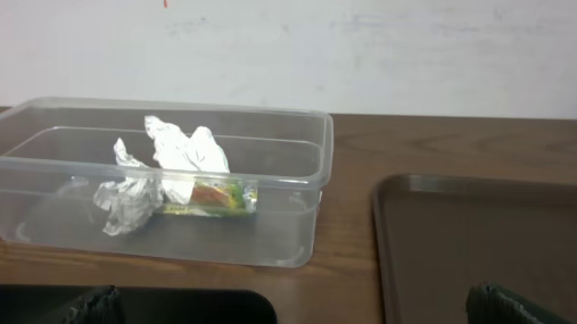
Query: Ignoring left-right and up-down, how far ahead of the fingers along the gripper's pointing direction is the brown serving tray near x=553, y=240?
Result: About 0.223 metres along the axis.
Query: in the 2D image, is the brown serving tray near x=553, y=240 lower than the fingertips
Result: No.
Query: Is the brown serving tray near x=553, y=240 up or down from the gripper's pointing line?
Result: It's down.
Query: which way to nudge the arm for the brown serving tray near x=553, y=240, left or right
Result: Confirmed: right.
